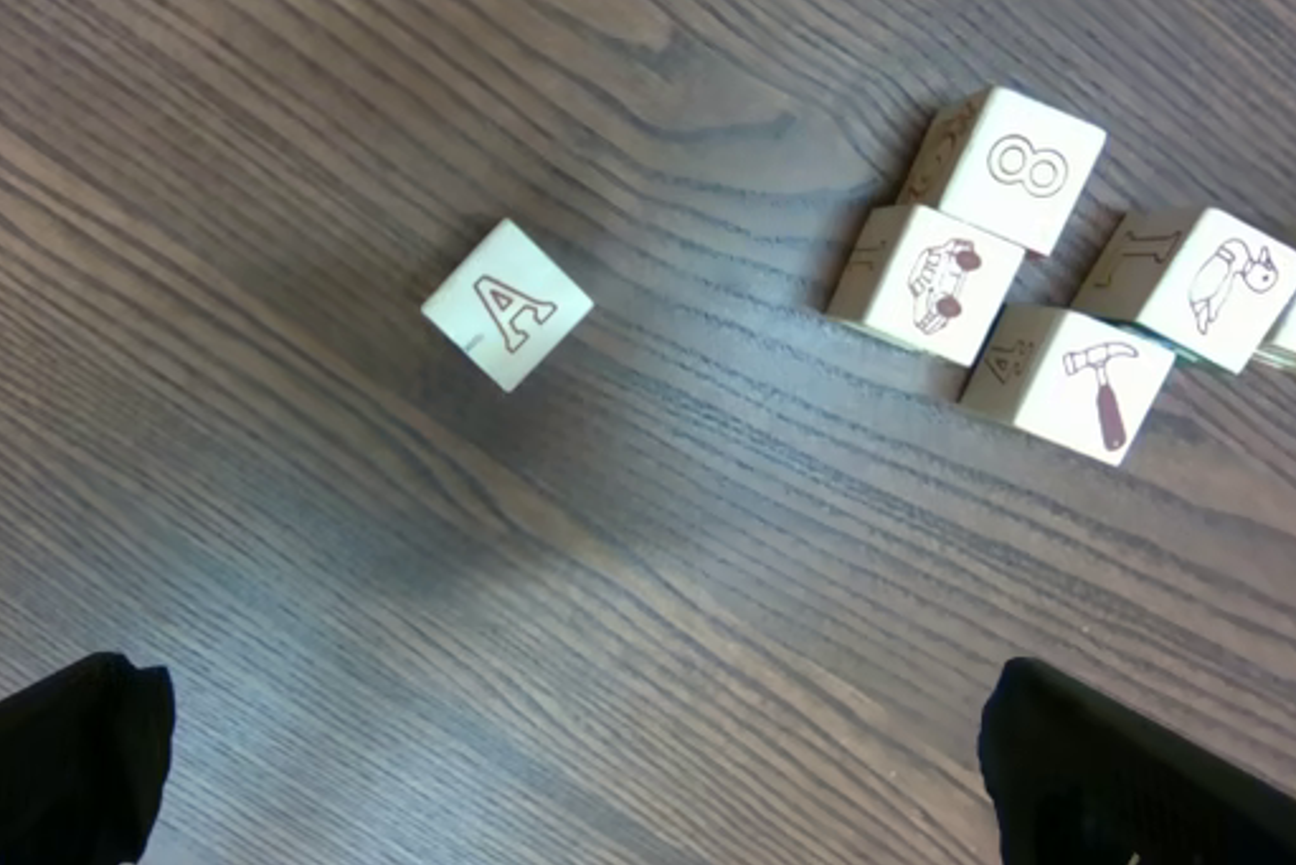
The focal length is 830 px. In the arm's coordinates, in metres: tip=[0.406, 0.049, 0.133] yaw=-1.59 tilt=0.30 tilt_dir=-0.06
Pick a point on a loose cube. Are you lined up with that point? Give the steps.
Loose cube: at (508, 305)
Spot straight below the gripper: (536, 460)
Offset right in the picture ≈ -0.007 m
Offset up in the picture ≈ 0.044 m
Picture right, in the arm's axes = (cos(yaw), sin(yaw)) = (cos(-1.59), sin(-1.59)) = (-0.019, -1.000)
Picture up, in the arm's axes = (-sin(yaw), cos(yaw)) = (1.000, -0.019)
Move = offset right * picture right + offset up * picture up = -0.007 * (-0.019, -1.000) + 0.044 * (1.000, -0.019) = (0.044, 0.006) m
Target = tip + move = (0.406, 0.049) + (0.044, 0.006) = (0.450, 0.055) m
Length of the move = sqrt(0.044^2 + 0.006^2) = 0.044 m
Lined up (within 0.02 m)? 0.044 >= 0.02, so no
